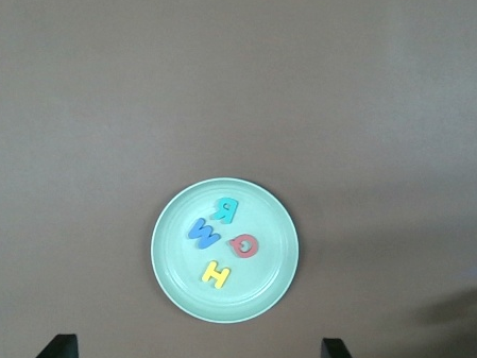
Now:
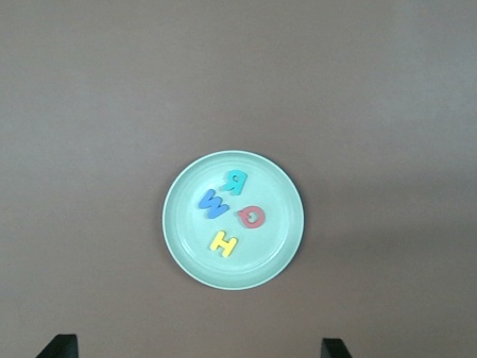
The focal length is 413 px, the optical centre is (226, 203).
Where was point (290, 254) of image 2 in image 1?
[286, 283]
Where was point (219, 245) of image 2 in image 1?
[211, 276]
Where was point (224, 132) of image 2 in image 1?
[213, 158]
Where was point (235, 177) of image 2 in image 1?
[226, 205]
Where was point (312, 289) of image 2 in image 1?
[310, 319]
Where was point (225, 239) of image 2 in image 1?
[217, 270]
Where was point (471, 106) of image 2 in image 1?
[468, 125]
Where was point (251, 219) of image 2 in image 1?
[243, 248]
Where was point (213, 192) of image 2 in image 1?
[203, 221]
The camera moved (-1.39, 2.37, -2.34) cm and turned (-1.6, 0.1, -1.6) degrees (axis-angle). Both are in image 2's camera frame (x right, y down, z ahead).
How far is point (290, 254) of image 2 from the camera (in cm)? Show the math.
Same point in image 1: (286, 283)
Lens distortion: small
With the camera's turn undone = (286, 283) rotated by (1.6, -0.1, 1.6) degrees = (283, 273)
Disparity in y = 273 − 254 = 19 px
Pixels from centre = 273 − 203 = 70 px
Depth = (focal length × move down − pixels from centre × move ahead) ÷ disparity = (413 × 2.37 − 70 × (-2.34)) ÷ 19 = (978.81 − (-163.8)) ÷ 19 = 1142.61 ÷ 19 = 60.1 cm
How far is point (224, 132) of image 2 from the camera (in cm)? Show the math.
Same point in image 1: (213, 158)
Lens distortion: small
With the camera's turn undone = (213, 158) rotated by (1.6, -0.1, 1.6) degrees = (214, 146)
Disparity in y = 146 − 132 = 14 px
Pixels from centre = 146 − 203 = -57 px
Depth = (focal length × move down − pixels from centre × move ahead) ÷ disparity = (413 × 2.37 − (-57) × (-2.34)) ÷ 14 = (978.81 − 133.38) ÷ 14 = 845.43 ÷ 14 = 60.4 cm
